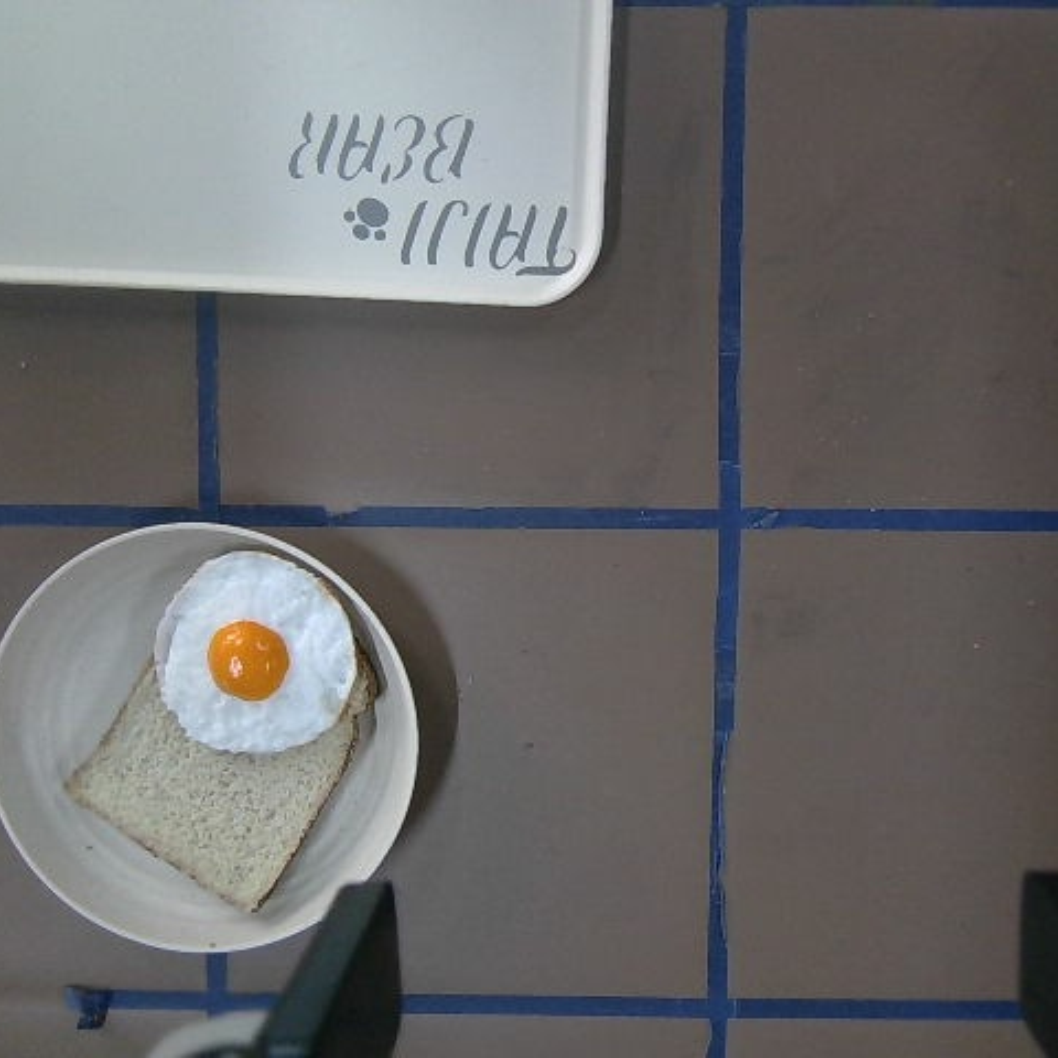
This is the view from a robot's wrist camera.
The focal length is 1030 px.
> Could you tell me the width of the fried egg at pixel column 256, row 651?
about 9.0 centimetres
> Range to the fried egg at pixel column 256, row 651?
about 45.4 centimetres
